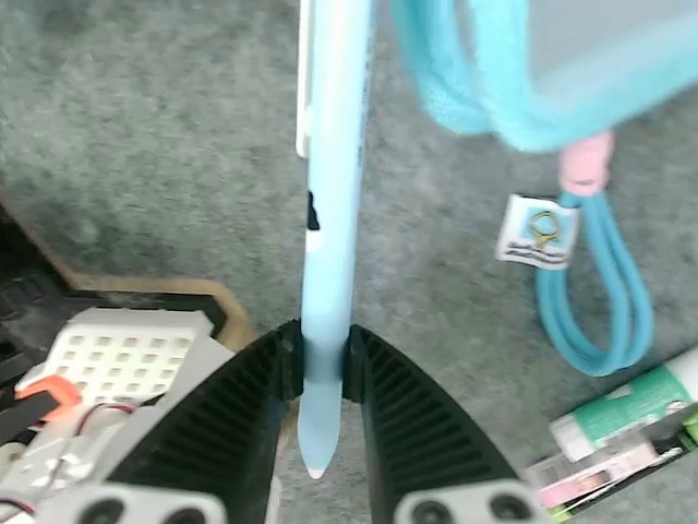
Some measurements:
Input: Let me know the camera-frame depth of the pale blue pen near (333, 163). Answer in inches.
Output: 4.2 in
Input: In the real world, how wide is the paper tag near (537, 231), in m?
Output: 0.032 m
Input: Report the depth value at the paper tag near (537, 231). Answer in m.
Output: 0.202 m
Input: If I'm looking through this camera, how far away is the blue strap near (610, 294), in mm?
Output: 213 mm
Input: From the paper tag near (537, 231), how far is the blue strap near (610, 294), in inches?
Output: 1.8 in
